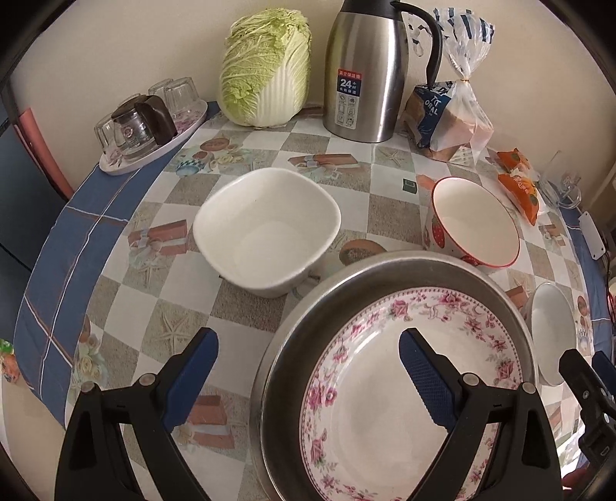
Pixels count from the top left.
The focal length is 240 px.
**Is the distance from the camera to the spot at (255, 103) smaller than the distance from the camera to the spot at (264, 172)? (Y/N)**
N

**From this vantage point, how far off is the spot at (409, 383)? No need to be exact. Say it as you would aloud.**
fifteen centimetres

**How far apart are the spot at (264, 172) and the spot at (282, 233) in real space, point to point? No need to be exact. Say it as you would aloud.**
seven centimetres

**Checking: how far is the spot at (166, 315) from my camera right now? No need to be exact. Say it as you would aloud.**
twenty centimetres

**8.1 centimetres: is the spot at (403, 328) farther than that from the camera? (Y/N)**
Y

